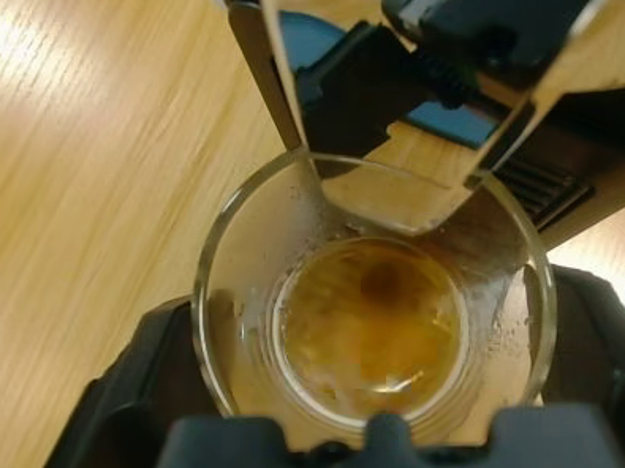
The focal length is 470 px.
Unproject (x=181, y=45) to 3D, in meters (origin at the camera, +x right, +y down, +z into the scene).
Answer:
(-0.058, -0.084, 0.240)

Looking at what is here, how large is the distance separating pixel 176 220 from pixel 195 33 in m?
0.088

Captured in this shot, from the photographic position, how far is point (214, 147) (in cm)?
22.5

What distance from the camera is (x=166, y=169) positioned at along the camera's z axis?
0.223 m

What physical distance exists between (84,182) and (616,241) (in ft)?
0.770

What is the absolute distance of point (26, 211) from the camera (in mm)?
224

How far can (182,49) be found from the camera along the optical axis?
240mm

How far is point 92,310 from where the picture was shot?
0.683 feet

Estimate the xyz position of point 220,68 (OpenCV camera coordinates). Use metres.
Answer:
(-0.040, -0.073, 0.235)

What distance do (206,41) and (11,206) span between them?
0.368ft

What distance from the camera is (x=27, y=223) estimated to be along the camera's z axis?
0.728 feet

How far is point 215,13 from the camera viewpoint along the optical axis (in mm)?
244

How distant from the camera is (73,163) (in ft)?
0.748

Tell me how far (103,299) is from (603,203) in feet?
0.626

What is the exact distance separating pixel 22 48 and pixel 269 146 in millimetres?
123

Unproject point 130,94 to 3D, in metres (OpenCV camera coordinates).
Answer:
(-0.080, -0.060, 0.235)

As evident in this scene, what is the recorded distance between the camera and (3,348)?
207 mm

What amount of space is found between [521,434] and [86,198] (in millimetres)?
215
